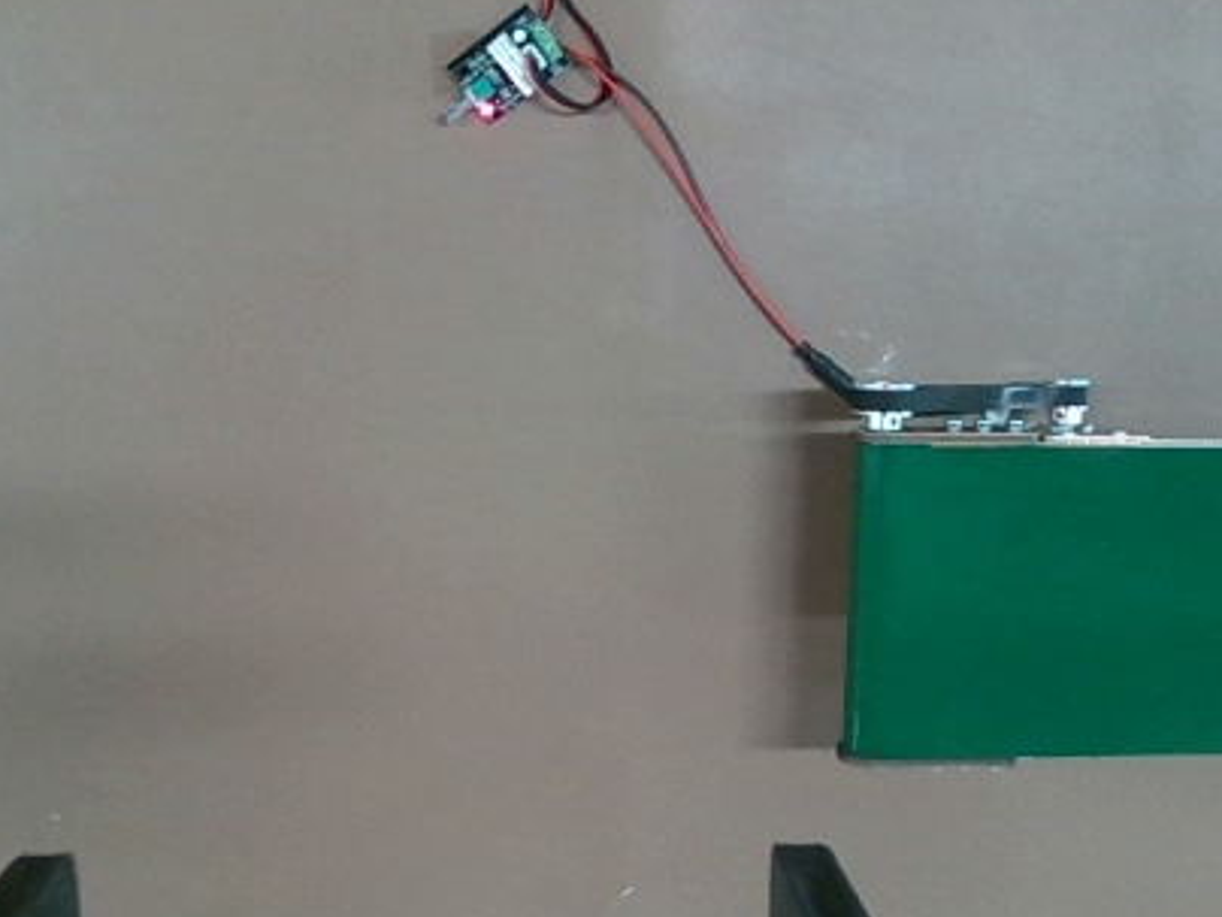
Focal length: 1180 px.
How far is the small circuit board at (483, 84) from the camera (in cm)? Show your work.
Real span ~ 6.3 cm
Edge pixels: (443, 115), (549, 34)
Apparent span = sqrt((549 - 443)**2 + (115 - 34)**2) = 133 px
Depth = focal length * real span / apparent span = 1180 * 6.3 / 133 = 55.9 cm
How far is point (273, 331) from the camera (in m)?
0.585
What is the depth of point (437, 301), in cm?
58.5
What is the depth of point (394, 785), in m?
0.616
